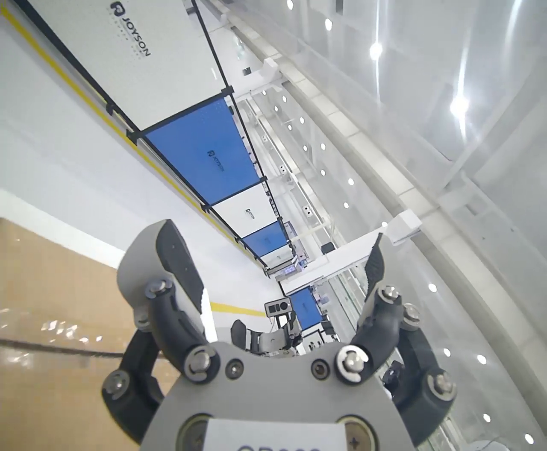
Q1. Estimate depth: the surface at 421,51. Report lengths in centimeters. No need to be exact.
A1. Around 364 centimeters.

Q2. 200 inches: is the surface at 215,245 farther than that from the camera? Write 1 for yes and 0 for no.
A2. 0

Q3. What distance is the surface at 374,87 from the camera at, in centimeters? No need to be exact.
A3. Around 506 centimeters.

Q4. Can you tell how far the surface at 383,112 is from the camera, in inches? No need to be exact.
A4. Around 204 inches.

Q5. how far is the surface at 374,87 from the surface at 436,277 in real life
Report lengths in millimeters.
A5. Around 5217 millimeters.

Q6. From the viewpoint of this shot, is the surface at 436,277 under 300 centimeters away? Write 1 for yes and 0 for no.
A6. 0

